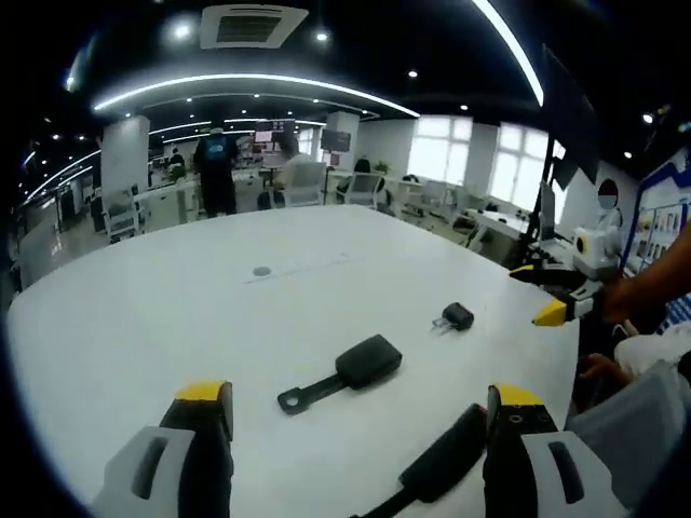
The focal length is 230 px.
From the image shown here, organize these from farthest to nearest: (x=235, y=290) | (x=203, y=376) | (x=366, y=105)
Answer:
(x=366, y=105) → (x=235, y=290) → (x=203, y=376)

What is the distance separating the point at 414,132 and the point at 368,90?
1626mm

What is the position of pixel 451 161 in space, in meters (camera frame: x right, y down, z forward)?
(2.194, -2.655, 4.380)

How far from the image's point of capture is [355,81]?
11.927 feet

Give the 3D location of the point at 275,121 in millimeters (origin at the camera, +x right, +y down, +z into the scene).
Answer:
(-1206, -2383, 2727)

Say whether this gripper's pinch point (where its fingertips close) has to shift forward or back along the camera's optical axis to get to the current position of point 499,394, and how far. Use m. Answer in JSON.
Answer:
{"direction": "back", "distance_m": 0.032}

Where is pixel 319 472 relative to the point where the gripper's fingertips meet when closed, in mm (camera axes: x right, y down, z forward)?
(-37, 124, 40)

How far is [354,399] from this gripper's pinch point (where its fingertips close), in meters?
0.15

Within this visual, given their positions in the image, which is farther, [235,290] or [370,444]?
[235,290]

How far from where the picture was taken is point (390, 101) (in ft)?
13.94

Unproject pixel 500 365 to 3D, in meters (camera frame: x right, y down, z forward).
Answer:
(0.235, 0.141, 0.297)

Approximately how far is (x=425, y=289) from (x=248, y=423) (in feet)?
1.39

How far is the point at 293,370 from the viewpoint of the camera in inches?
10.45

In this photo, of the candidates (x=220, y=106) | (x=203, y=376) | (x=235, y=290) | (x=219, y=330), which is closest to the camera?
(x=203, y=376)

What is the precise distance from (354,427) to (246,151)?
3770 millimetres

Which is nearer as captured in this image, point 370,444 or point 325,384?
point 370,444

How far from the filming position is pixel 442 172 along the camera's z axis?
4.61 meters

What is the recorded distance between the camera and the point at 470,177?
4.15 meters

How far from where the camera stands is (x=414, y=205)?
3930 mm

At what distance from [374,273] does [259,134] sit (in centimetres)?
344.0

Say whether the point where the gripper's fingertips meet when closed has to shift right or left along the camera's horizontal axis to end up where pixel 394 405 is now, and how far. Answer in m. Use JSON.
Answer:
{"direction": "right", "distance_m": 0.043}

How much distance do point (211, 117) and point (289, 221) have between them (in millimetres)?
5813

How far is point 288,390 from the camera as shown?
0.24 meters

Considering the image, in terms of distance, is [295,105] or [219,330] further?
[295,105]

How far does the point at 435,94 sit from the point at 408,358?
548.8cm

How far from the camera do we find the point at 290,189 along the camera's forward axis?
210.8 centimetres

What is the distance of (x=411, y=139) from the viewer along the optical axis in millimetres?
4961
